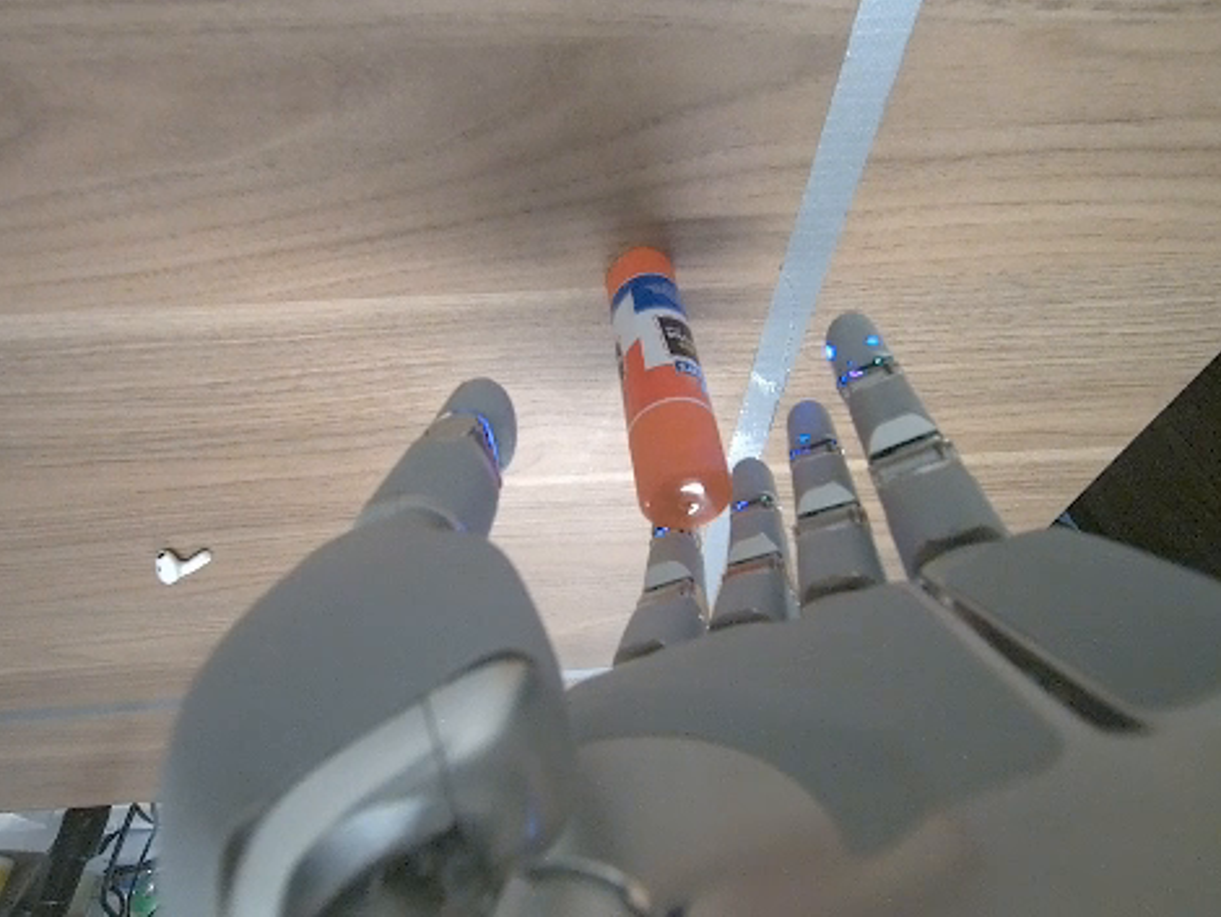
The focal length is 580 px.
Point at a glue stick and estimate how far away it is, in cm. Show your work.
Position in the image: (679, 458)
Edges: (625, 395), (702, 382)
Span in the image = √((702 - 625)² + (395 - 382)²) = 78 px
Physical span ≈ 2.3 cm
Depth = focal length × physical span / span in the image = 580 × 2.3 / 78 = 17.1 cm
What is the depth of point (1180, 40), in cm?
18.0
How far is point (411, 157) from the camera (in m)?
0.191
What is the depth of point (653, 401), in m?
0.170
